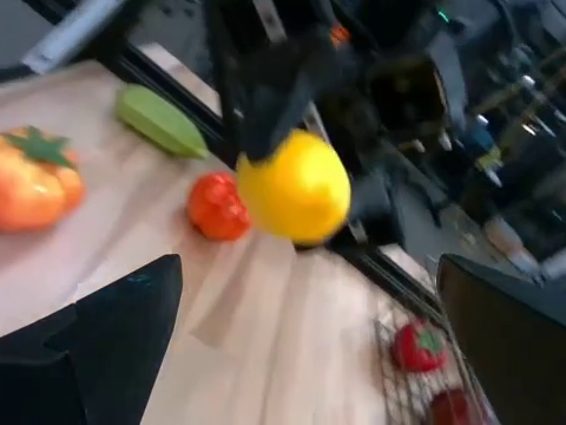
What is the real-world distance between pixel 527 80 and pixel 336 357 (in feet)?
14.671

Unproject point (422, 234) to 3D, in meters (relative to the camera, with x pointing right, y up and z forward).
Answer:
(1.336, -0.208, 3.681)

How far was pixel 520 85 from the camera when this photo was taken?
393.1cm

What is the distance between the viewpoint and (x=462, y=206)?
15.526 feet

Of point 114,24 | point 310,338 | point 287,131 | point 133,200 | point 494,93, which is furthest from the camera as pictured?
point 494,93

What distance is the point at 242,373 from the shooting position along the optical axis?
349mm

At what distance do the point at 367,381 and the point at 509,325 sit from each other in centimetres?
42.0

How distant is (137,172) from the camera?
0.430m

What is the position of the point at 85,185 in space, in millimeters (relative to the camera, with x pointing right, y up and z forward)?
(-190, 26, 370)

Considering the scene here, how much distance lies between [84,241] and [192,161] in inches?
8.55

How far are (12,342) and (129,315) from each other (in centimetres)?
2.0

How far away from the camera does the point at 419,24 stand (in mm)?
256

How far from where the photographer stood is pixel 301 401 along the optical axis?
0.372 m

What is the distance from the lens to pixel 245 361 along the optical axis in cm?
35.9

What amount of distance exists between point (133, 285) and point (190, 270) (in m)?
0.313

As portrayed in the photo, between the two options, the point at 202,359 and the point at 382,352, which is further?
the point at 382,352

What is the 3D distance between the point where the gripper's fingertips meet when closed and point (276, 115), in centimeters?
9.4

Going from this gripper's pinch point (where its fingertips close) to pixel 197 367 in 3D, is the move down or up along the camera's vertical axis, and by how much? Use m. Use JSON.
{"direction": "down", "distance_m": 0.112}

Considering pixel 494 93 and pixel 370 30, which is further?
pixel 494 93

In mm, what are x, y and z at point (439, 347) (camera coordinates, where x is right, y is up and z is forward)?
(199, -172, 489)

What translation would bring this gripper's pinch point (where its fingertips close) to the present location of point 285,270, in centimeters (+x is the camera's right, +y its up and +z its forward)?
(-0.7, -5.7, 38.6)

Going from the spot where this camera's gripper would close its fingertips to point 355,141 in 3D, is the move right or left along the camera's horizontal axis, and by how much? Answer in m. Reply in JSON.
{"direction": "right", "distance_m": 0.034}

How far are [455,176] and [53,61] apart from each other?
4.700 m

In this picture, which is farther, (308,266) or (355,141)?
(308,266)

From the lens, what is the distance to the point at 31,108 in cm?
38.7

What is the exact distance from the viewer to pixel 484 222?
4803 millimetres

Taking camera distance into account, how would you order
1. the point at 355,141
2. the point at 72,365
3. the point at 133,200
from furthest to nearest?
the point at 133,200 → the point at 355,141 → the point at 72,365
